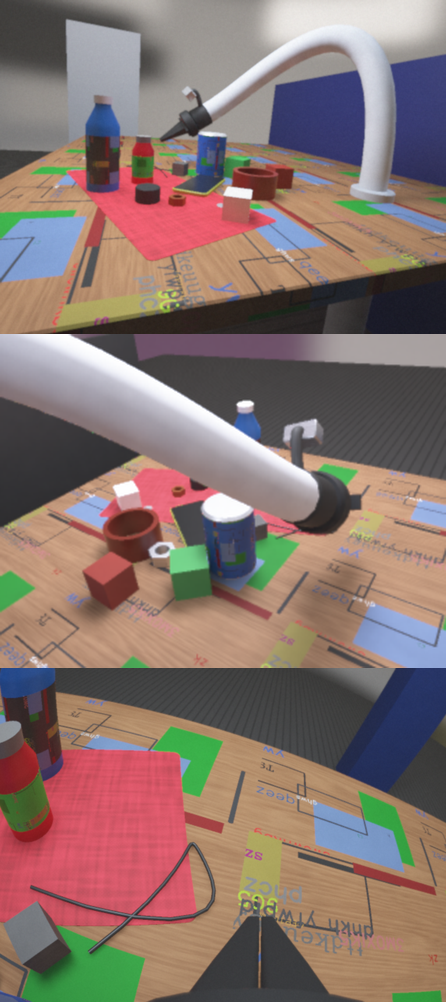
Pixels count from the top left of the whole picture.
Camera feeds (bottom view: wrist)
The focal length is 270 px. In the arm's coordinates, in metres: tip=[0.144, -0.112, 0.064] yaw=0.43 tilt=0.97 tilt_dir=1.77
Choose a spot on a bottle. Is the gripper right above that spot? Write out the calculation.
Bottle: at (18, 782)
Spot straight below the gripper: (229, 954)
Gap right in the image ≈ -0.181 m
Gap up in the image ≈ 0.061 m
Image right, in the arm's axes = (cos(yaw), sin(yaw)) = (cos(0.43), sin(0.43)) = (0.909, 0.417)
Image up, in the arm's axes = (-sin(yaw), cos(yaw)) = (-0.417, 0.909)
Move = gap right × image right + gap up × image up = -0.181 × (0.909, 0.417) + 0.061 × (-0.417, 0.909) = (-0.190, -0.020) m
Target = tip + move = (0.144, -0.112) + (-0.190, -0.020) = (-0.046, -0.132) m
Distance to move = √((-0.190)² + (-0.020)²) = 0.191 m
Lined up (within 0.02 m)? 0.191 ≥ 0.02, so no
